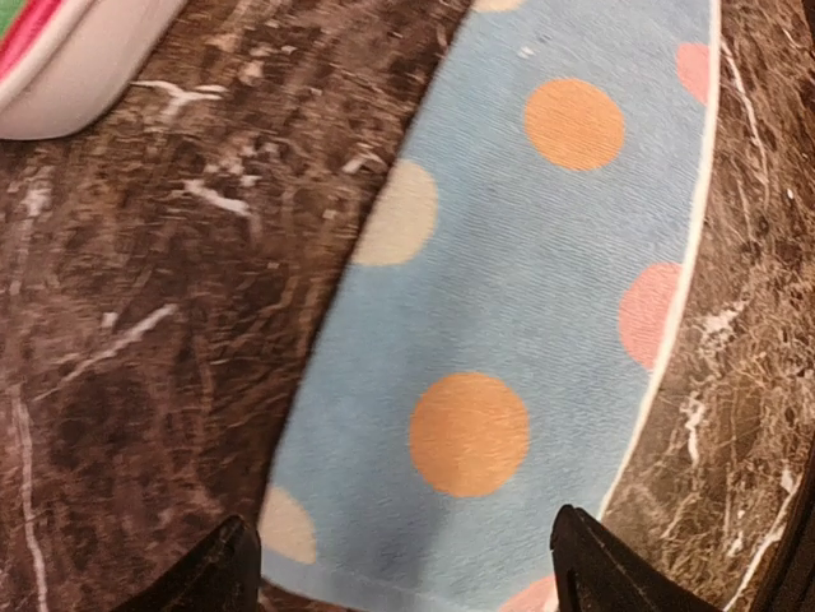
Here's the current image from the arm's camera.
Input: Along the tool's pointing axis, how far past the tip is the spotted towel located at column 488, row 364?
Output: 0.073 meters
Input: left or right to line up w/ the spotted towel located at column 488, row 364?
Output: Right
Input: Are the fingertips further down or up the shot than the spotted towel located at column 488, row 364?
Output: Down
